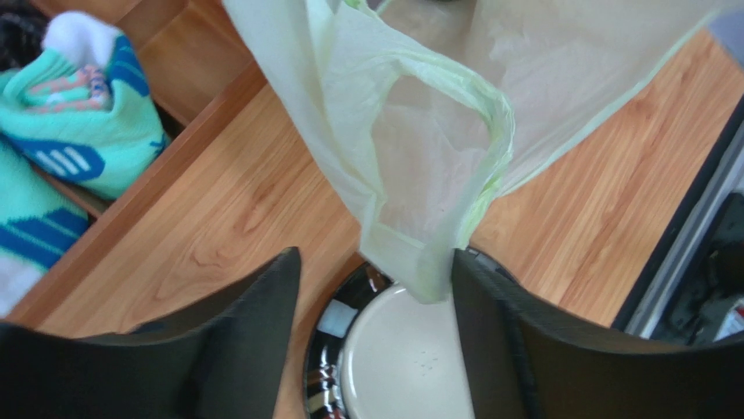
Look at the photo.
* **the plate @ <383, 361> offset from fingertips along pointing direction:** 32mm.
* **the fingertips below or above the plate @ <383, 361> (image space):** Above.
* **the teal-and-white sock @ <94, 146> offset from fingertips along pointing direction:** 102mm.
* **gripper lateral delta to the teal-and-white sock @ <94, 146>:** Left: 180mm.
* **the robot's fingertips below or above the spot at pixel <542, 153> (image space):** Below.
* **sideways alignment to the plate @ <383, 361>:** Right: 6mm.
